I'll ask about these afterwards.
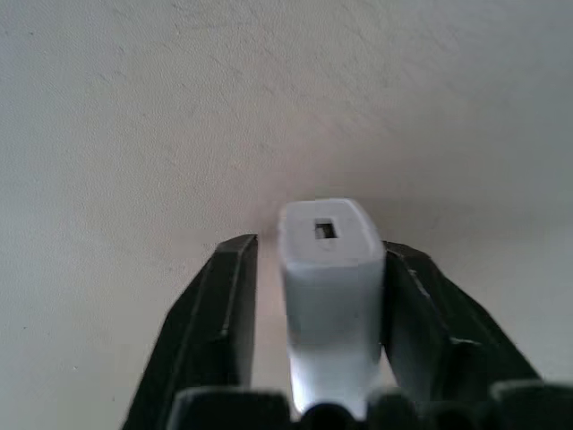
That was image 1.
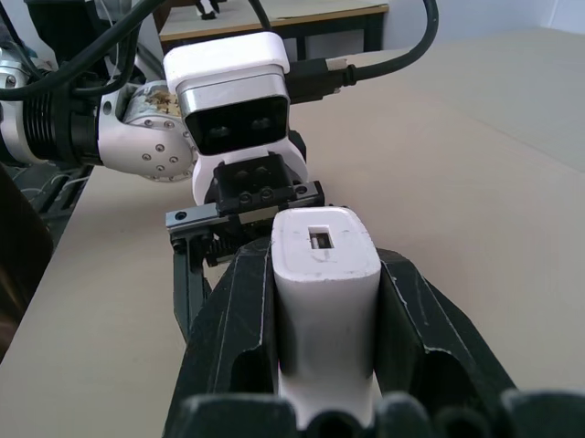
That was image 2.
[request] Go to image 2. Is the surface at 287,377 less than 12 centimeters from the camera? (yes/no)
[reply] yes
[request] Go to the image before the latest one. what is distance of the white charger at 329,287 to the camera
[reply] Somewhere near 7.6 centimeters.
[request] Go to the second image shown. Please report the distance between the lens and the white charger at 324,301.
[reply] Roughly 7.0 centimeters.
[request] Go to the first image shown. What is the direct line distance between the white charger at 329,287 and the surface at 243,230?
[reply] About 4.4 centimeters.
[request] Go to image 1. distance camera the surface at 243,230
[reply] Somewhere near 11.2 centimeters.
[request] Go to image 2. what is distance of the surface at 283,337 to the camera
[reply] The camera is 7.5 centimeters from the surface at 283,337.
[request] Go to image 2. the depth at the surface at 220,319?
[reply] I'd say 6.1 centimeters.
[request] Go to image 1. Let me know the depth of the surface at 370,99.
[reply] Estimated at 9.2 centimeters.
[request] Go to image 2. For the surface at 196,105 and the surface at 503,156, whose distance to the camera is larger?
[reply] That would be the surface at 503,156.
